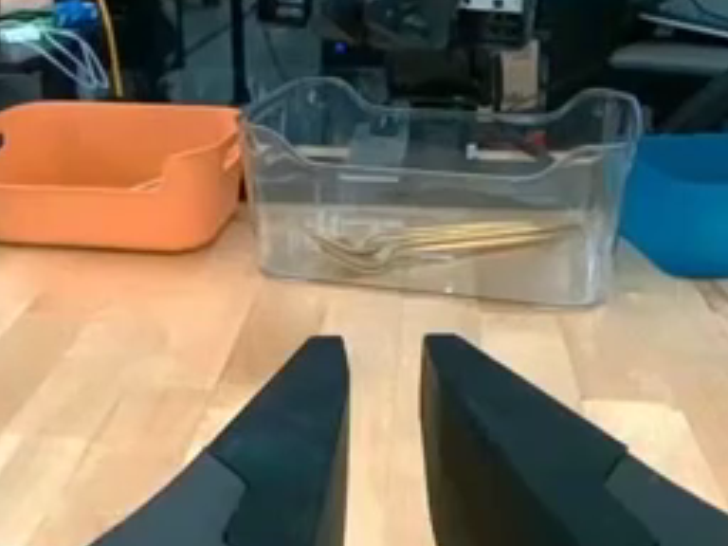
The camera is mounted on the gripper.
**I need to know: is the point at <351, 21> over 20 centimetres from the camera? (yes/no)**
Yes.

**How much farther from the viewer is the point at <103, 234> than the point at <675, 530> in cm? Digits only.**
59

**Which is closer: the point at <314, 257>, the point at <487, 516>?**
point at <487, 516>

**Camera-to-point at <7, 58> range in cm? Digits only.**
210

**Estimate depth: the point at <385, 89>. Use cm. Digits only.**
69

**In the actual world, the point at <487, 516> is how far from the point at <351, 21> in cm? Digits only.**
50

